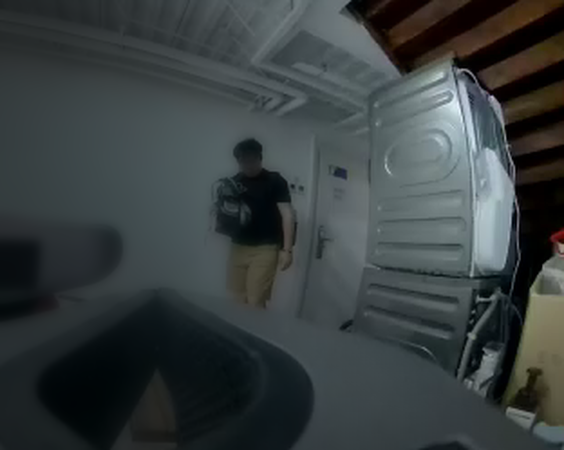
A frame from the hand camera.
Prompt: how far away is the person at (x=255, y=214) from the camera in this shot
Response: roughly 1.93 meters

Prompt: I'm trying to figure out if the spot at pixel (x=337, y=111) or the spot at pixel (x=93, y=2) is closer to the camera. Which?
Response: the spot at pixel (x=93, y=2)

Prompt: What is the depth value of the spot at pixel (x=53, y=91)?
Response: roughly 1.49 meters

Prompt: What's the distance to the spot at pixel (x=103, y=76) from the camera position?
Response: roughly 1.74 meters

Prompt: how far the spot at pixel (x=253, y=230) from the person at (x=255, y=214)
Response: roughly 0.11 meters

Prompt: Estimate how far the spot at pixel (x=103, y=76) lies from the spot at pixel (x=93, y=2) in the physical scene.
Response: roughly 0.66 meters

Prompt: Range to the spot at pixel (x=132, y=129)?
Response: roughly 1.92 meters

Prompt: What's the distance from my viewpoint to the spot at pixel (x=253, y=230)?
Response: roughly 1.95 meters

